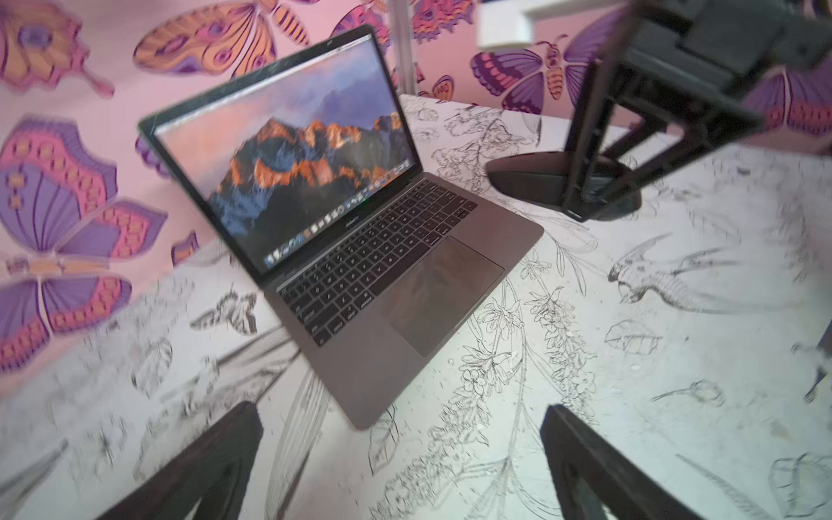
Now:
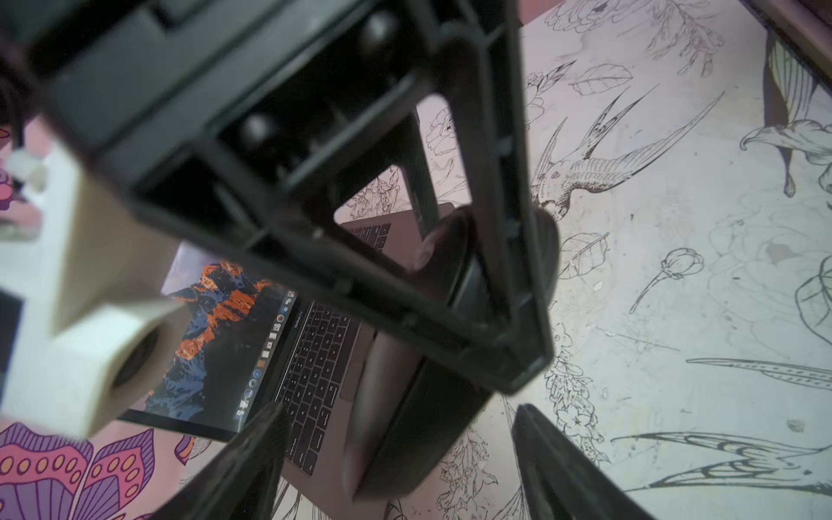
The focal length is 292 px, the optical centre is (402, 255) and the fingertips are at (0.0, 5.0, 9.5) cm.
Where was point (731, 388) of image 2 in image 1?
[698, 489]
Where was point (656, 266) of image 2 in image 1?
[687, 383]
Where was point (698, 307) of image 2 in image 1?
[703, 427]
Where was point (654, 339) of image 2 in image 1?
[659, 427]
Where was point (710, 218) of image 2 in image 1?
[744, 378]
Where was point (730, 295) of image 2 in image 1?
[730, 435]
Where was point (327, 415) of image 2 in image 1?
[353, 312]
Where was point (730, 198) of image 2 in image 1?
[765, 375]
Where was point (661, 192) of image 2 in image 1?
[717, 338]
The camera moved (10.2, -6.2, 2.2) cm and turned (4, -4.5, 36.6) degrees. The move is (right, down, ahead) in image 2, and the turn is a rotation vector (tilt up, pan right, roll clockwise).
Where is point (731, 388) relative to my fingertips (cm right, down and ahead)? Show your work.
Same point in image 1: (698, 489)
Lens distortion: small, but non-square pixels can throw off triangulation
Depth by eye ≈ 16.2 cm
Right of the camera ≈ 18.3 cm
Down from the camera ≈ 6.9 cm
Offset = (right, down, depth) - fingertips = (18.3, 6.9, 16.2) - (0.0, 5.0, 9.5) = (18.3, 1.9, 6.7) cm
Is that point where the fingertips would close? no
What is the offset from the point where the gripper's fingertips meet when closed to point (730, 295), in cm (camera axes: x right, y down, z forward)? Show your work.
Same point in image 1: (730, 435)
Lens distortion: small, but non-square pixels can throw off triangulation
Depth by eye ≈ 17.9 cm
Right of the camera ≈ 20.2 cm
Down from the camera ≈ 2.3 cm
Offset = (right, down, depth) - fingertips = (20.2, 2.3, 17.9) - (0.0, 5.0, 9.5) = (20.2, -2.7, 8.4) cm
Is that point where the fingertips would close? no
